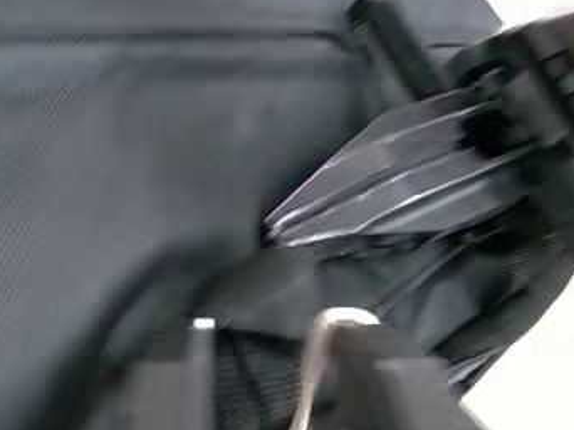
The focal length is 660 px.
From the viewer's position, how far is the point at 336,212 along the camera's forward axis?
0.438 feet

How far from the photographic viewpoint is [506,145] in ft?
0.557

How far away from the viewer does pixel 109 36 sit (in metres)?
0.125

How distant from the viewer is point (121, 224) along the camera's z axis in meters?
0.112

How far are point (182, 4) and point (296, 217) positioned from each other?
5.4 cm

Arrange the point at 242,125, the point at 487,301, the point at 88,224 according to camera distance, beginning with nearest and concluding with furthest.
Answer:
the point at 88,224 → the point at 242,125 → the point at 487,301

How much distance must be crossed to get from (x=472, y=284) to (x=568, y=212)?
38 millimetres

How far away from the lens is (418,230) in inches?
5.71

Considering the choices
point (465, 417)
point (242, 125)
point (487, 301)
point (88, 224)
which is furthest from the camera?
point (487, 301)

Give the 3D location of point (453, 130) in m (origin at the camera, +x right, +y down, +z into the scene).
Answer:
(0.039, -0.020, 0.164)

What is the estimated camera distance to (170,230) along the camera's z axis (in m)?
0.119

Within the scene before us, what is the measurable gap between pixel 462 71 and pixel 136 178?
0.314ft

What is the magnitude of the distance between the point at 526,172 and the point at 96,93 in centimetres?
10.7

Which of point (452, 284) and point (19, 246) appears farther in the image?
point (452, 284)

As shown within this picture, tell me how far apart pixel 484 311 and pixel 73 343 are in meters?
0.147

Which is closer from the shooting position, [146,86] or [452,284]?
[146,86]

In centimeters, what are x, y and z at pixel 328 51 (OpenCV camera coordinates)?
(1.1, -4.4, 18.4)

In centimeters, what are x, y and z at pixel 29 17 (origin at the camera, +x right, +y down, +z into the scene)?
(-4.4, -3.4, 11.2)

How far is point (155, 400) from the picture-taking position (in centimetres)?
7.1

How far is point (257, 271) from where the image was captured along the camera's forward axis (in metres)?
0.124

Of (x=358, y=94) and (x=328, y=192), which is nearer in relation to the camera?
(x=328, y=192)

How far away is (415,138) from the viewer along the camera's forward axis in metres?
0.156

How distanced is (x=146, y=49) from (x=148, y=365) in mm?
77
